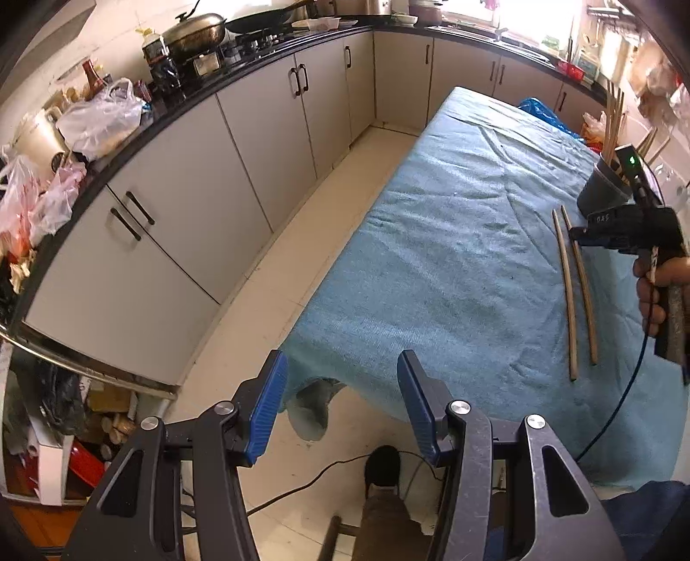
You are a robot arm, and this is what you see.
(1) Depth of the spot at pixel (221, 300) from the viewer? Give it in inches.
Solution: 38.9 inches.
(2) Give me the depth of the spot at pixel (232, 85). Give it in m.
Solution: 0.564 meters.
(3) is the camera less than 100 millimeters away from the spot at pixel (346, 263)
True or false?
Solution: False.
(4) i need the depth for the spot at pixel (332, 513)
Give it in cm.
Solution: 66.5 centimeters.
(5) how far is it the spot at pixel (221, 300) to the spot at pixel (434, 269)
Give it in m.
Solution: 0.941 meters.
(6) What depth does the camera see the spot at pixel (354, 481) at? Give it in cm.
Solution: 72.1 centimeters.
